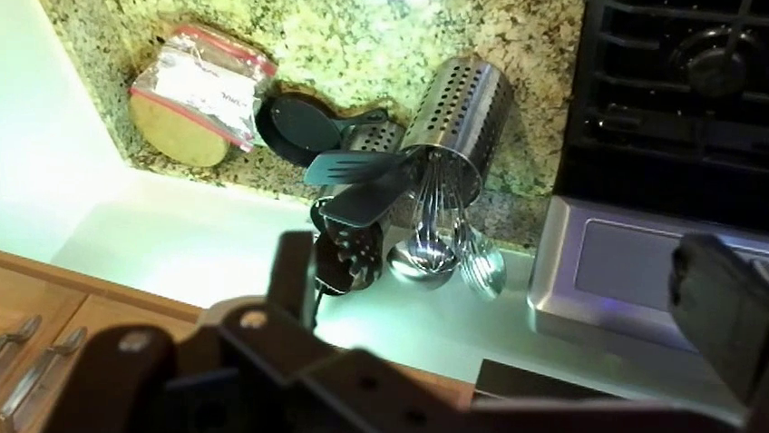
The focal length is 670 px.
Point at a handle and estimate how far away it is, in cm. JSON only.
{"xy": [20, 391], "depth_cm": 56.3}
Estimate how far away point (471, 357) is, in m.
0.923
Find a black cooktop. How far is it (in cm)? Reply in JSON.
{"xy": [757, 122], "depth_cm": 83.2}
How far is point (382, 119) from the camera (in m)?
1.054
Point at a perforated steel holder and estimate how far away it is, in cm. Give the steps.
Location: (455, 128)
Endpoints: (422, 104), (496, 142)
Size in pixels = √((496 − 422)² + (142 − 104)²) = 83 px
Actual size ≈ 11.0 cm
Distance from the camera = focal length × actual size / size in pixels = 670 × 11.0 / 83 = 88.8 cm
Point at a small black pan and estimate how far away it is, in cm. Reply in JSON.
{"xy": [298, 123], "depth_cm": 113.1}
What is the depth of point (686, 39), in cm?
78.6
